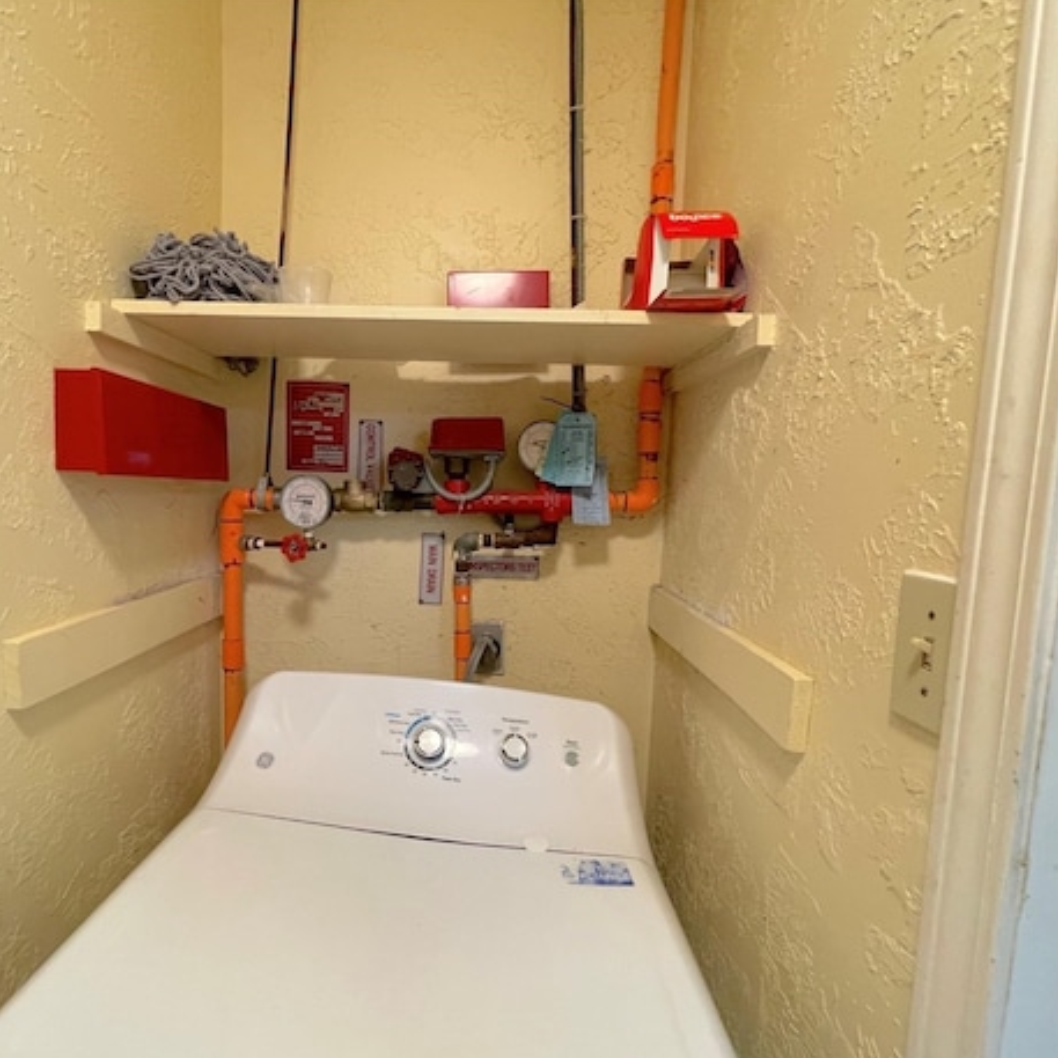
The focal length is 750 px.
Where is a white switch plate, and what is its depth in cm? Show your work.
Position in the image: (922, 647)
Edge pixels: (920, 725), (927, 575)
Span in the image = sqrt((927 - 920)^2 + (725 - 575)^2) = 150 px
Real span ≈ 11.3 cm
Distance from the camera = focal length * real span / span in the image = 750 * 11.3 / 150 = 56.5 cm
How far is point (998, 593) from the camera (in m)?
0.49
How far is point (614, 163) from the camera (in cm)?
120.3
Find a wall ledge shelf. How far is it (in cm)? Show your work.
Position in the image: (429, 332)
Edge pixels: (86, 327), (772, 341)
Span in the image = sqrt((772 - 86)^2 + (341 - 327)^2) = 686 px
Real span ≈ 89.6 cm
Distance from the camera = focal length * real span / span in the image = 750 * 89.6 / 686 = 98.0 cm
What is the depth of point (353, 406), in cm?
125.4
